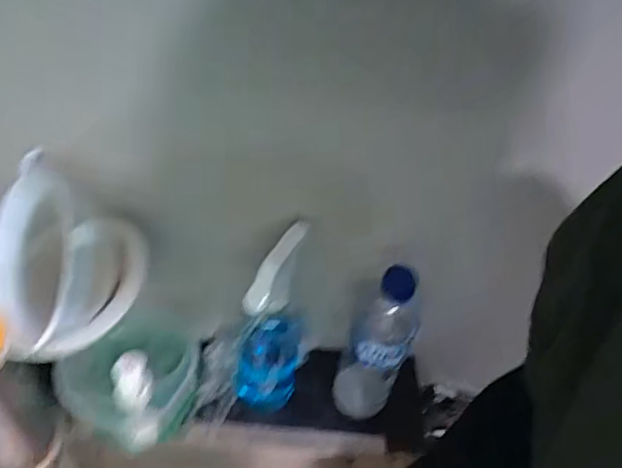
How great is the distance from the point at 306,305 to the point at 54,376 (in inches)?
10.49

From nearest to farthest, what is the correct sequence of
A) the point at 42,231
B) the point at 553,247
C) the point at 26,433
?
the point at 553,247, the point at 42,231, the point at 26,433

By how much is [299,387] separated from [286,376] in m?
0.114

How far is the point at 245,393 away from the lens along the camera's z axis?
2.061 ft

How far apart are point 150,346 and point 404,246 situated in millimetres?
325

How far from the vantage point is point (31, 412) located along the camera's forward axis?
53.4 cm

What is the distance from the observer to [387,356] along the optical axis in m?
0.525

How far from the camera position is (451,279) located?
59.6 cm

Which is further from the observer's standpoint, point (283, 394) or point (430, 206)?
point (283, 394)

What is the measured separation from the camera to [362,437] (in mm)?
605

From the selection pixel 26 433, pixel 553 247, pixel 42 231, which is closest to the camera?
pixel 553 247

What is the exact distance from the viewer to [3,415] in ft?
1.680

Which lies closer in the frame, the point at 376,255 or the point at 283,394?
the point at 376,255

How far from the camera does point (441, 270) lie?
58.6cm

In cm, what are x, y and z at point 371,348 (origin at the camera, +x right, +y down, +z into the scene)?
(5.8, 11.1, 52.0)

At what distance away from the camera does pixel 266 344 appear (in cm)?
60.0

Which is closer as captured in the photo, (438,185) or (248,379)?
(438,185)

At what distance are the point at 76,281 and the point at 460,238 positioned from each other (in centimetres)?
37.3

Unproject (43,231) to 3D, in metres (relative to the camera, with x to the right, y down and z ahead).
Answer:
(-0.240, -0.002, 0.477)

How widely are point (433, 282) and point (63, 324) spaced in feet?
1.232

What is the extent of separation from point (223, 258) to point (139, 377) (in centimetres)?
17.6

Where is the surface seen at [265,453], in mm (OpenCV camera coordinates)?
(-51, 245, 599)

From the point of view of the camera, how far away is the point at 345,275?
0.566 meters
